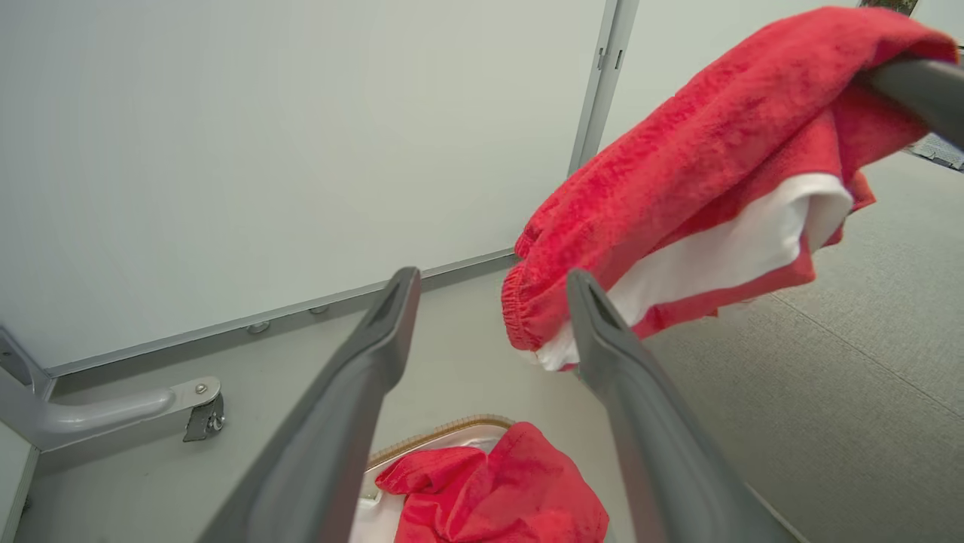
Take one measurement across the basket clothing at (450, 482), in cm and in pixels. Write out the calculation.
Real span ≈ 22.2 cm
Edge pixels: (376, 482), (585, 482)
Span in pixels = 585 - 376 = 209 px
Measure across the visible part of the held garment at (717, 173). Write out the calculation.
Real span ≈ 9.7 cm
Edge pixels: (661, 104), (805, 283)
Span in pixels = √((805 - 661)² + (283 - 104)²) = 230 px
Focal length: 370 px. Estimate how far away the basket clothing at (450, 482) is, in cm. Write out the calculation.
Depth = focal length · real span / span in pixels = 370 · 22.2 / 209 = 39.3 cm
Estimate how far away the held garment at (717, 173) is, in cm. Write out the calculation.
Depth = focal length · real span / span in pixels = 370 · 9.7 / 230 = 15.6 cm
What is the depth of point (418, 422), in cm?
58.5
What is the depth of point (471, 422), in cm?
43.5
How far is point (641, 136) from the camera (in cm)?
16.8
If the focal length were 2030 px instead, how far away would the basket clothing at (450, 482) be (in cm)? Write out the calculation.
Depth = focal length · real span / span in pixels = 2030 · 22.2 / 209 = 215.6 cm
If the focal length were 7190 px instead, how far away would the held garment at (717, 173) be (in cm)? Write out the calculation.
Depth = focal length · real span / span in pixels = 7190 · 9.7 / 230 = 303.2 cm
